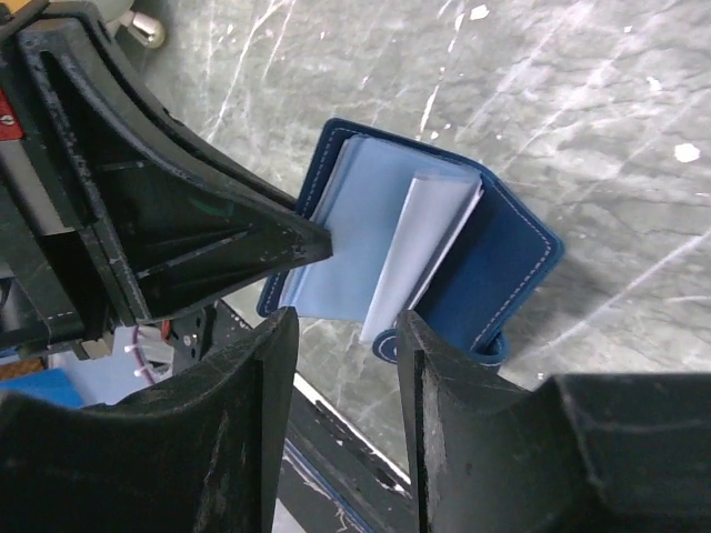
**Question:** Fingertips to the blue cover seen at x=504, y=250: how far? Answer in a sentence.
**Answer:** The blue cover seen at x=504, y=250 is 3.0 inches away.

